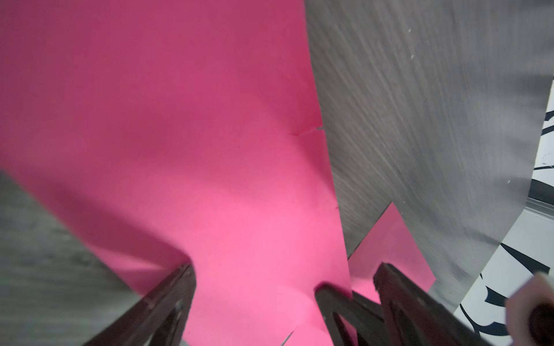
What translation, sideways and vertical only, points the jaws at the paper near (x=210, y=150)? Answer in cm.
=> The offset is 2.9 cm to the left and 5.8 cm up.
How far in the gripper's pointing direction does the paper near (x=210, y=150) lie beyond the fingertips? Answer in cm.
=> Around 1.2 cm to go.
